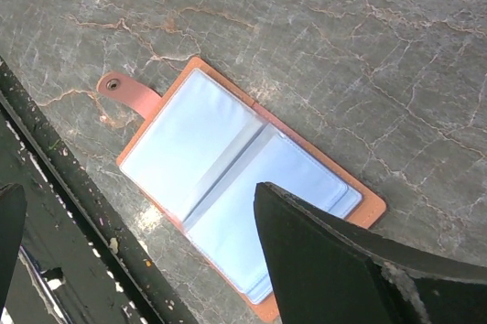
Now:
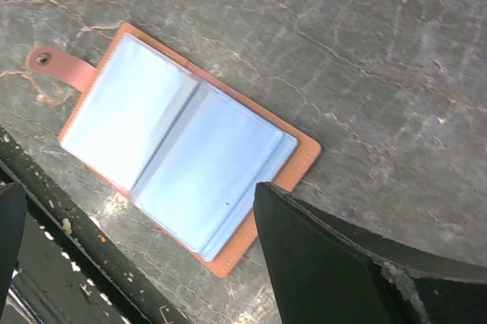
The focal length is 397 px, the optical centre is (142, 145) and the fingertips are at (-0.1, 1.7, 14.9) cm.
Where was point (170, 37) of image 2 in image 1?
[239, 76]
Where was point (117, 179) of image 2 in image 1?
[170, 209]
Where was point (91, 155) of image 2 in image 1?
[148, 181]
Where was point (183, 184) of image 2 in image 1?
[237, 225]
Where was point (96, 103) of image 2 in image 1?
[159, 133]
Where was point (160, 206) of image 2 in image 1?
[211, 242]
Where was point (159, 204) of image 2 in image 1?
[210, 240]
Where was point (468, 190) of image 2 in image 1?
out of view
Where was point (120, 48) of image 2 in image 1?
[188, 81]
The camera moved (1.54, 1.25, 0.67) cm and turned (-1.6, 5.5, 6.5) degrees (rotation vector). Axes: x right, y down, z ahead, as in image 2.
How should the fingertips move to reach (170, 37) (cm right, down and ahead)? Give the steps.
In image 1: (239, 76)
Lens distortion: small
Without the rotation = (239, 76) rotated by (1.6, -5.5, -6.5) degrees = (191, 58)
Parallax in x = 191 - 170 = 21 px
Pixels from centre = 191 - 142 = 49 px
Depth = (focal length * move right - pixels from centre * move ahead) / parallax = (397 * 1.54 - 49 * 0.67) / 21 = (611.38 - 32.83) / 21 = 578.55 / 21 = 27.5 cm
Right of the camera = (x - centre x) * depth / focal length = (170 - 142) * 27.5 / 397 = 1.9 cm
Down from the camera = (y - centre y) * depth / focal length = (37 - 145) * 27.5 / 397 = -7.5 cm
Offset = (right, down, depth) - fingertips = (1.9, -7.5, 27.5) - (-0.1, 1.7, 14.9) = (2.0, -9.2, 12.6) cm
Between the fingers? no
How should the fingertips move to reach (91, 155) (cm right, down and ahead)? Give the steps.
In image 1: (148, 181)
Lens distortion: small
Without the rotation = (148, 181) rotated by (1.6, -5.5, -6.5) degrees = (113, 171)
Parallax in x = 113 - 91 = 22 px
Pixels from centre = 113 - 142 = -29 px
Depth = (focal length * move right - pixels from centre * move ahead) / parallax = (397 * 1.54 - (-29) * 0.67) / 22 = (611.38 - (-19.43)) / 22 = 630.81 / 22 = 28.7 cm
Right of the camera = (x - centre x) * depth / focal length = (91 - 142) * 28.7 / 397 = -3.7 cm
Down from the camera = (y - centre y) * depth / focal length = (155 - 145) * 28.7 / 397 = 0.7 cm
Offset = (right, down, depth) - fingertips = (-3.7, 0.7, 28.7) - (-0.1, 1.7, 14.9) = (-3.6, -1.0, 13.8) cm
Between the fingers? no
